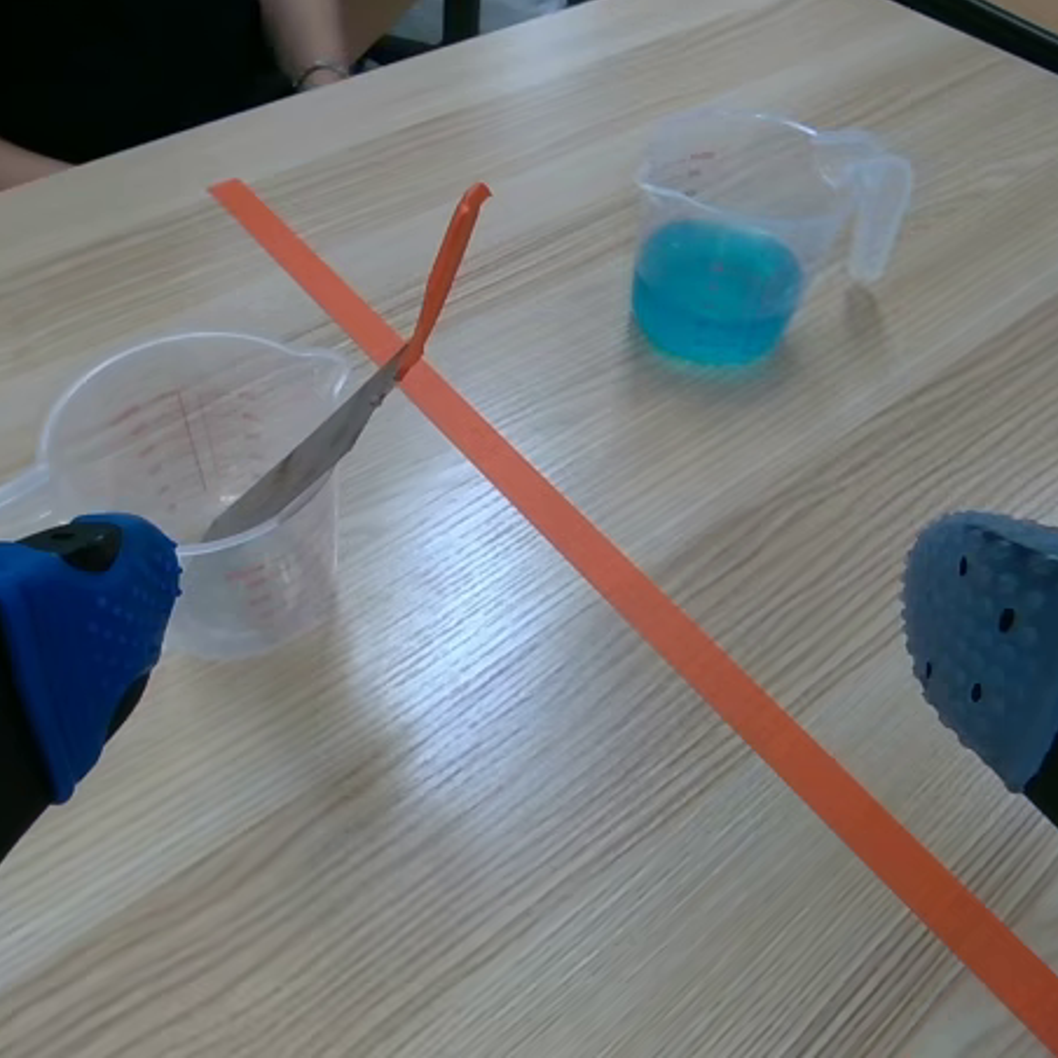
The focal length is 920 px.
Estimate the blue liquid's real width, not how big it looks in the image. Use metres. 0.072 m
